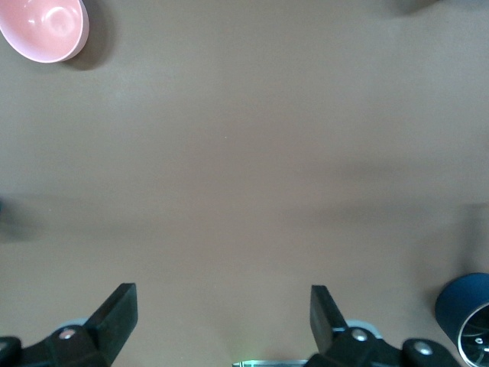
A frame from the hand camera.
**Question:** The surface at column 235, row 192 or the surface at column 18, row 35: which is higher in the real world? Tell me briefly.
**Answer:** It's the surface at column 18, row 35.

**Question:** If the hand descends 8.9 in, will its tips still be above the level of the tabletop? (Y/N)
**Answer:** Y.

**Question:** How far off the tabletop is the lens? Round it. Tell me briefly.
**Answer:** The camera is at 21 in.

